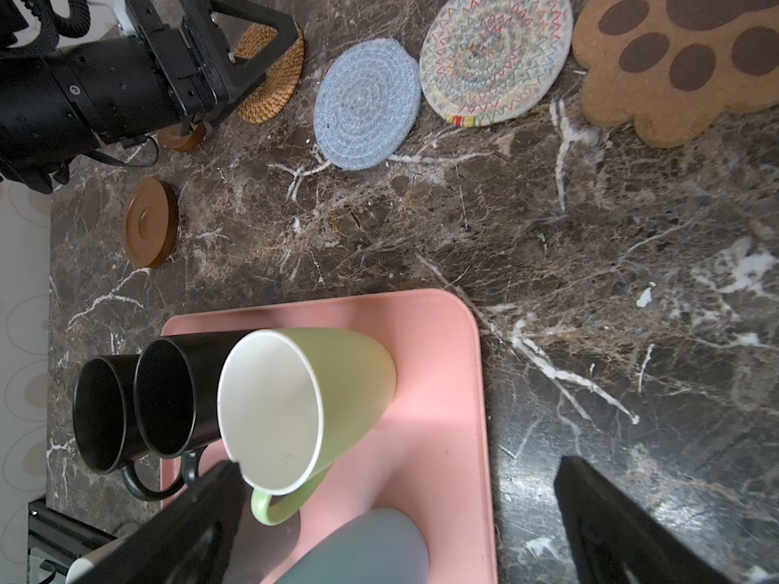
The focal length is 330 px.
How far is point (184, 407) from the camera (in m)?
0.28
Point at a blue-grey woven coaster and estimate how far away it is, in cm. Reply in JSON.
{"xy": [369, 88], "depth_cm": 27.9}
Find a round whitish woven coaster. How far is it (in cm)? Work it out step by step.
Pixel: (496, 45)
Edge pixels: (419, 63), (564, 63)
Span in the image = 564 - 419 = 145 px
True span ≈ 10.4 cm
Depth = focal length × true span / span in the image = 330 × 10.4 / 145 = 23.7 cm
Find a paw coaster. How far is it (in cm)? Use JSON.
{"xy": [681, 62], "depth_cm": 18.4}
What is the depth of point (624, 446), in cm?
19.3
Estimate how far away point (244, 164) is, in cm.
35.5
